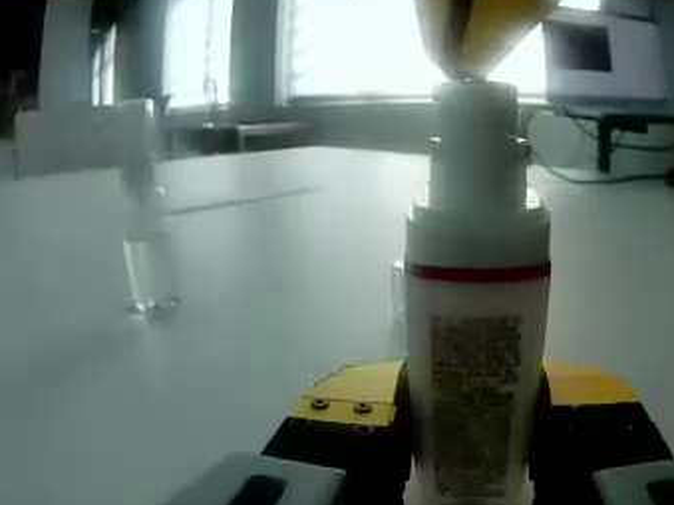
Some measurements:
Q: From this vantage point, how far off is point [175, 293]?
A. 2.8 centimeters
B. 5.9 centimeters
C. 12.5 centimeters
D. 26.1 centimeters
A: D
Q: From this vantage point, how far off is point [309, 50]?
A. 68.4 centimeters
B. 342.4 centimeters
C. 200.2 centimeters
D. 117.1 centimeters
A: C
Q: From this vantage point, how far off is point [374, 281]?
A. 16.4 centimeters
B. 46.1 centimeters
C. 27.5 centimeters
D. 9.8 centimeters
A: C
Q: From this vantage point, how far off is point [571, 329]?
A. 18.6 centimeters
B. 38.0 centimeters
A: A
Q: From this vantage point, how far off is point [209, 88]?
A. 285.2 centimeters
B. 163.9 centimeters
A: A
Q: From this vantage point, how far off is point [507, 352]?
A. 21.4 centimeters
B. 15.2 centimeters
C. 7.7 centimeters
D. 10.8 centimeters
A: C
